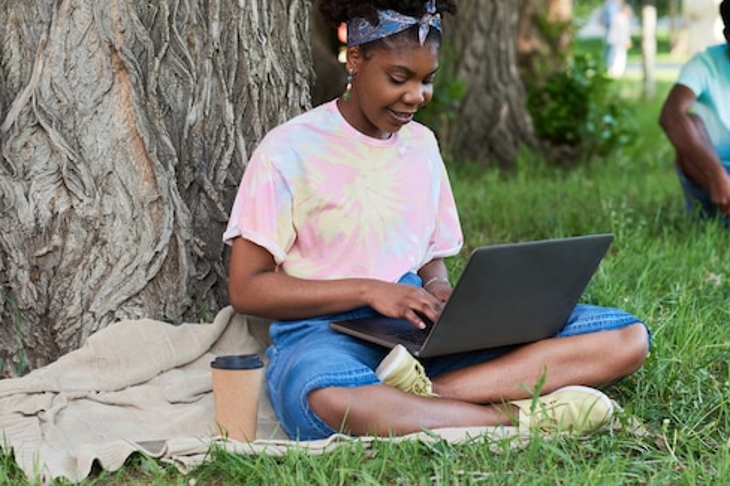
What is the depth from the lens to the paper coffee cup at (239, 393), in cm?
360.0
